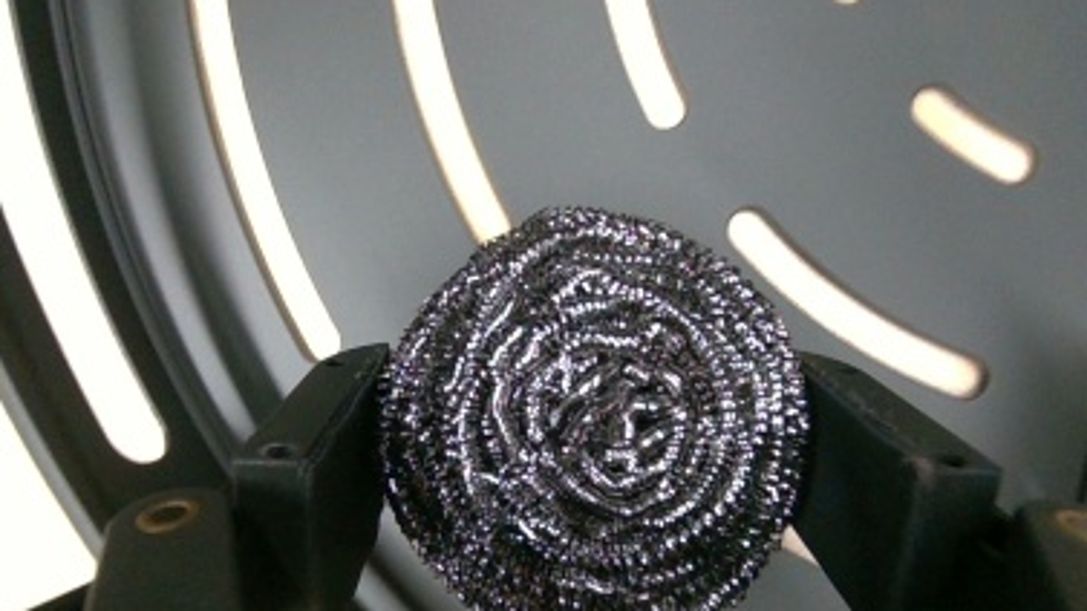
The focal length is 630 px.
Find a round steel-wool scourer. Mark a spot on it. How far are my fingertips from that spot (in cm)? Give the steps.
Where the fingertips would meet: at (567, 376), depth ≈ 11.2 cm
Round steel-wool scourer: at (598, 404), depth ≈ 6.9 cm
Forward = object depth − fingertip depth = 6.9 − 11.2 = -4.3 cm
Right of the fingertips ≈ 0.0 cm
Down from the fingertips ≈ 0.1 cm
Distance = √(forward² + right² + down²) = √((-4.3)² + 0.0² + 0.1²) = 4.3 cm
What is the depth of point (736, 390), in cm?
7.0
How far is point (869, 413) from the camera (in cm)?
7.3
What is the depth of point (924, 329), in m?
0.119
